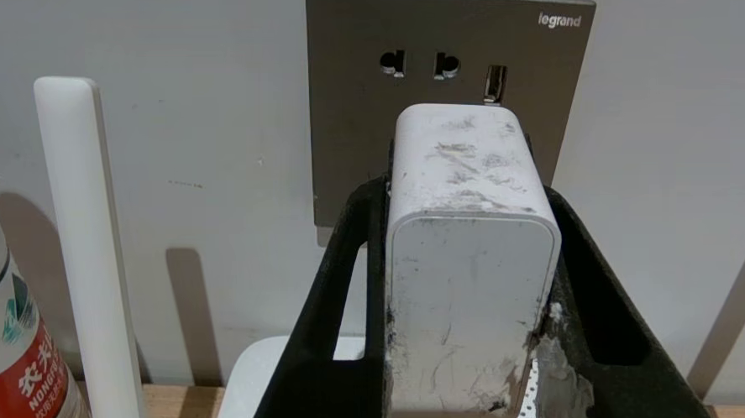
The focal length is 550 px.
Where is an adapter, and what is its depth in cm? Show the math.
Location: (468, 280)
Opposite edges: (385, 266), (555, 269)
Span in the image = √((555 − 385)² + (269 − 266)²) = 170 px
Physical span ≈ 3.1 cm
Depth = focal length × physical span ÷ span in the image = 550 × 3.1 ÷ 170 = 10.0 cm
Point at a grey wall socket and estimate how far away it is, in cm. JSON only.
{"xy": [449, 46], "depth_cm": 16.9}
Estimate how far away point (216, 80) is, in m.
0.185
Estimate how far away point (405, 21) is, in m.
0.165
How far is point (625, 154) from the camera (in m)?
0.201
